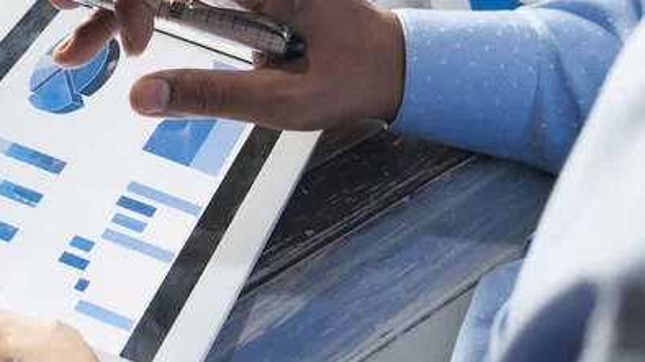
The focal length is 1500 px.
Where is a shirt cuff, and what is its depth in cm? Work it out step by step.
Location: (469, 79)
Edge pixels: (437, 12), (503, 156)
Size in the image = √((503 - 437)² + (156 - 12)²) = 158 px
Actual size ≈ 7.3 cm
Distance from the camera = focal length · actual size / size in the image = 1500 · 7.3 / 158 = 69.3 cm
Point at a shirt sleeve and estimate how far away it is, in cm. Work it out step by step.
Location: (514, 71)
Edge pixels: (393, 123), (639, 18)
Size in the image = √((639 - 393)² + (123 - 18)²) = 267 px
Actual size ≈ 12.5 cm
Distance from the camera = focal length · actual size / size in the image = 1500 · 12.5 / 267 = 70.2 cm
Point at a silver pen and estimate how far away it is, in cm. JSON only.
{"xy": [171, 10], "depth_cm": 65.3}
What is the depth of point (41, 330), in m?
0.576
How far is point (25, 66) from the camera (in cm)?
67.9
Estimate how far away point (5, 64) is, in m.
0.679
